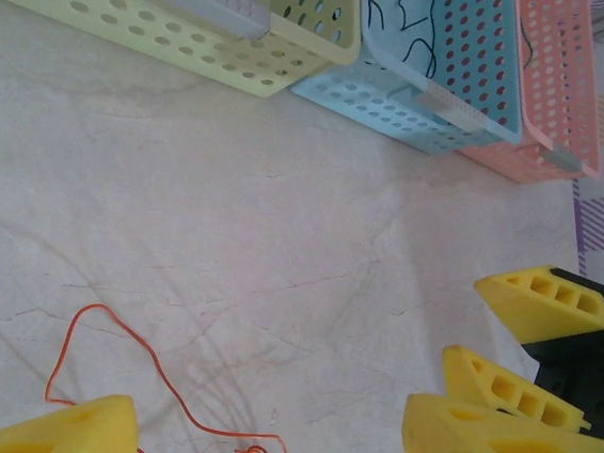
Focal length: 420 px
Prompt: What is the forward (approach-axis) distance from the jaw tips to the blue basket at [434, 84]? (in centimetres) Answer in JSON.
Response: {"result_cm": 23.9}

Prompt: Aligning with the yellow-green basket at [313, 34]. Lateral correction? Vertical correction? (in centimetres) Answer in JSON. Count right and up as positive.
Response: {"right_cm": 2.4, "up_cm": 8.2}

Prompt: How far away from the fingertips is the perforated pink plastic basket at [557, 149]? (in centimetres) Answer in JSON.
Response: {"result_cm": 45.0}

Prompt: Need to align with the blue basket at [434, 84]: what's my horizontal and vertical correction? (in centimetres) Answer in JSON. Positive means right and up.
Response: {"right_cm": 11.5, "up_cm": 5.4}

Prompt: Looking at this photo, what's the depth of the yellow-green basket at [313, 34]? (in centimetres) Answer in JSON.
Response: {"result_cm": 21.9}

